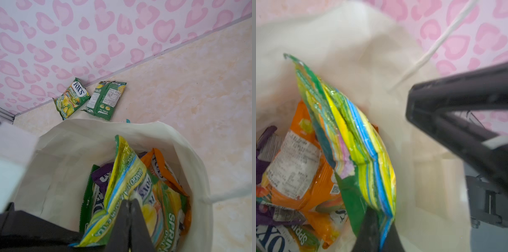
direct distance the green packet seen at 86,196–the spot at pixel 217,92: 39.5 centimeters
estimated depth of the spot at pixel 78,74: 61.8 centimeters
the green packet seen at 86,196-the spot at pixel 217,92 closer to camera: the green packet seen at 86,196
